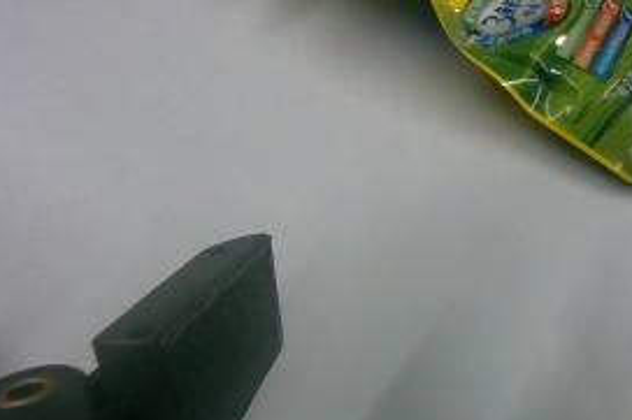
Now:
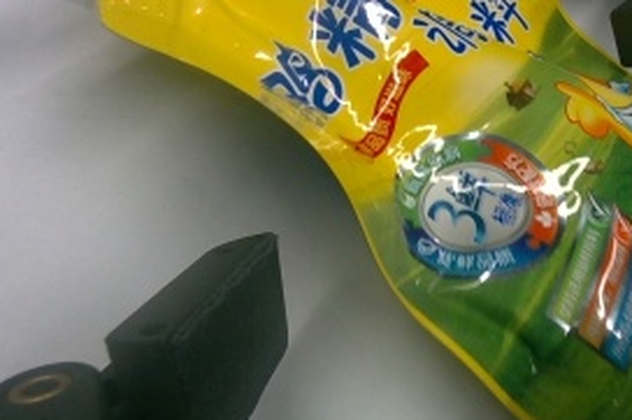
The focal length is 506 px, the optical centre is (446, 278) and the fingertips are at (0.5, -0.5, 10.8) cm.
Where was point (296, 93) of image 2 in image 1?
out of view
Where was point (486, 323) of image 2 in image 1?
[514, 66]
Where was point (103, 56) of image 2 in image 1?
out of view
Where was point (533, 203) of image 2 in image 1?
[550, 4]
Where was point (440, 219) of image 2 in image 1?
[489, 24]
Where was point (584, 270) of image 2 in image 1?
[579, 30]
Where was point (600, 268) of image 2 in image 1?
[590, 27]
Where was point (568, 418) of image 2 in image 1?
[568, 114]
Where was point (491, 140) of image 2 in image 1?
out of view
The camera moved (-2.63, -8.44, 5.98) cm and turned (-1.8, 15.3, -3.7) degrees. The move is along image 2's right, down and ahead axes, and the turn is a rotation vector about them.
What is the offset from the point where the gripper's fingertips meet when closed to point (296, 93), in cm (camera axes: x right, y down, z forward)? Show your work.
Same point in image 1: out of view, so can't triangulate
Depth ≈ 11.7 cm
Right of the camera = (x - centre x) * depth / focal length = (296 - 446) * 11.7 / 506 = -3.5 cm
Down from the camera = (y - centre y) * depth / focal length = (93 - 278) * 11.7 / 506 = -4.3 cm
Offset = (right, down, depth) - fingertips = (-3.5, -4.3, 11.7) - (0.5, -0.5, 10.8) = (-4.0, -3.8, 0.9) cm
Between the fingers? no
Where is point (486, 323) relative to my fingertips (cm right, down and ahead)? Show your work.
Same point in image 1: (514, 66)
Lens distortion: small
Corrected for the turn = (514, 66) rotated by (1.8, -15.3, 3.7) degrees = (392, 48)
Parallax in y = 48 - 323 = -275 px
Pixels from centre = 48 - 278 = -230 px
Depth = (focal length * move down - pixels from centre * move ahead) / parallax = (506 * (-8.44) - (-230) * 5.98) / (-275) = (-4270.64 - (-1375.4)) / (-275) = -2895.24 / (-275) = 10.5 cm
Right of the camera = (x - centre x) * depth / focal length = (486 - 446) * 10.5 / 506 = 0.8 cm
Down from the camera = (y - centre y) * depth / focal length = (323 - 278) * 10.5 / 506 = 0.9 cm
Offset = (right, down, depth) - fingertips = (0.8, 0.9, 10.5) - (0.5, -0.5, 10.8) = (0.3, 1.4, -0.3) cm
Between the fingers? maybe
